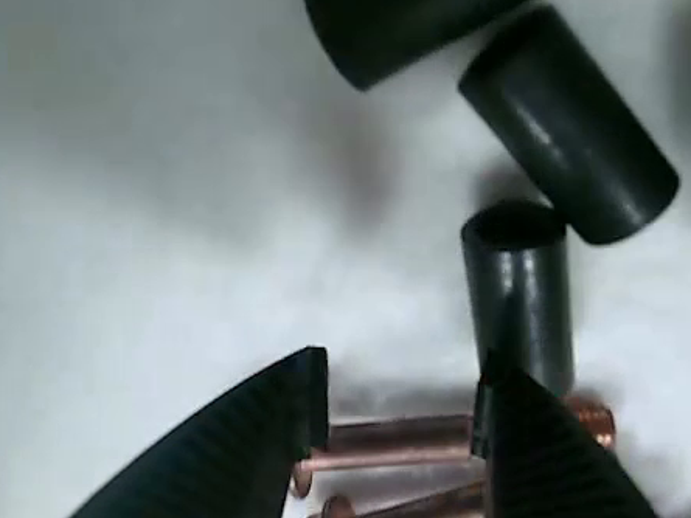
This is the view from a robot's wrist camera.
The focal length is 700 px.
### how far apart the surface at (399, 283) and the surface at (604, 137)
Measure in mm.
about 48 millimeters

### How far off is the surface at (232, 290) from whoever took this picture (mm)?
about 143 millimeters

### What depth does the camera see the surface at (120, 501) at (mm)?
about 92 millimeters

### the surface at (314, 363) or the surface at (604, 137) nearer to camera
the surface at (604, 137)

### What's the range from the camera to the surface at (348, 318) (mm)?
about 141 millimeters

